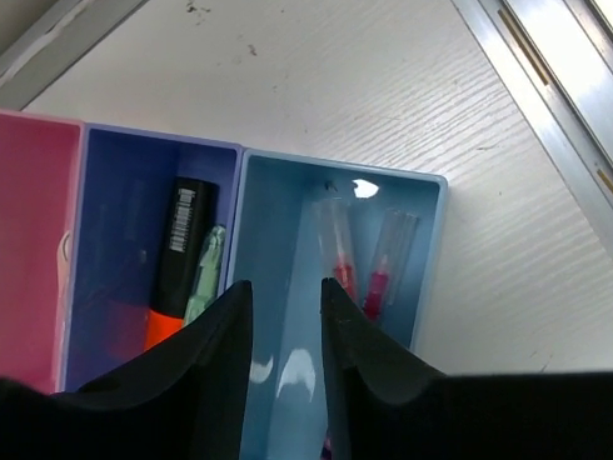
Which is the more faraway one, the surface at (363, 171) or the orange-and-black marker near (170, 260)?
The orange-and-black marker near (170, 260)

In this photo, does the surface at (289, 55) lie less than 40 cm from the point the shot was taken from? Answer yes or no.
Yes

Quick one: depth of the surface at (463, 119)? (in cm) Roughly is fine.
Around 23 cm

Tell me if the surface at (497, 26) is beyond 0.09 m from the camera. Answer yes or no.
Yes

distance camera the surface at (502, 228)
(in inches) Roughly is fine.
Around 9 in

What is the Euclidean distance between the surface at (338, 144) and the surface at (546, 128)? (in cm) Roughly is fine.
Around 10 cm

